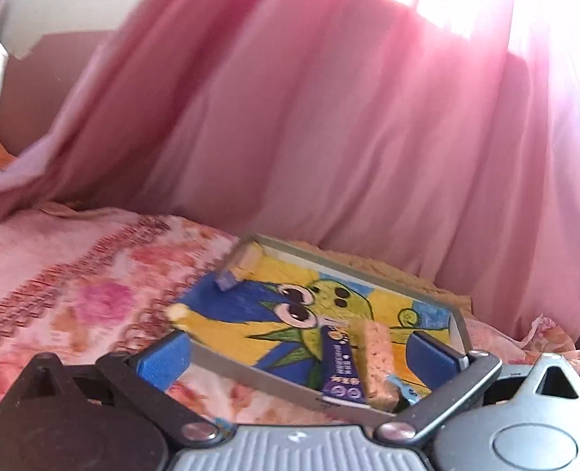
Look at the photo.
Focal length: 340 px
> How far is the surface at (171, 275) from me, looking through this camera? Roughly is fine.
Around 42 cm.
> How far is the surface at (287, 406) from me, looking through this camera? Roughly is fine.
Around 30 cm.
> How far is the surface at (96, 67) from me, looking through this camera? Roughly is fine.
Around 38 cm.
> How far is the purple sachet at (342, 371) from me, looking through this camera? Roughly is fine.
Around 32 cm.
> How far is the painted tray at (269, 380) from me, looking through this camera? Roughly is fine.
Around 30 cm.
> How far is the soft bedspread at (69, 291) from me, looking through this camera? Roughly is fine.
Around 35 cm.
